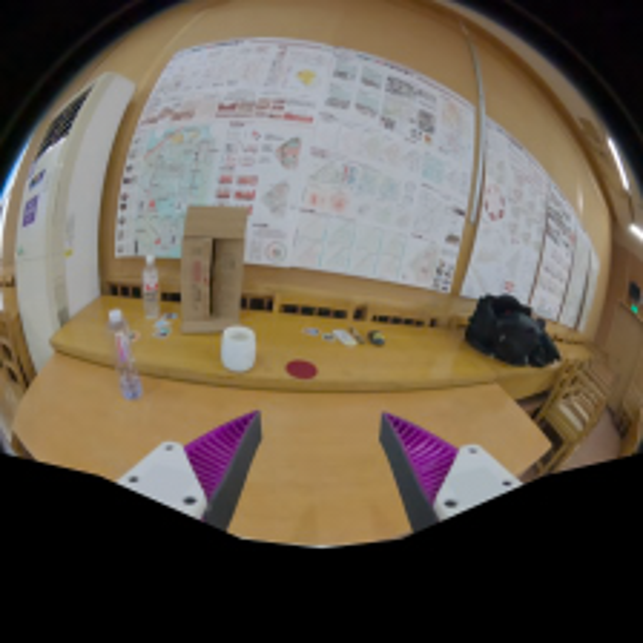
Compute the depth of the brown cardboard box at (216, 259) in camera coordinates. Roughly is fine.
Answer:
81 cm
Next: depth of the bare wooden table at (317, 432) minus depth of the surface at (256, 480). Roughly is fine.
Answer:
16 cm
Q: distance between the surface at (259, 331) and the bare wooden table at (317, 432)? Roughly is fine.
Answer:
44 cm
What's the depth to the surface at (259, 331)? Roughly is fine.
Answer:
87 cm
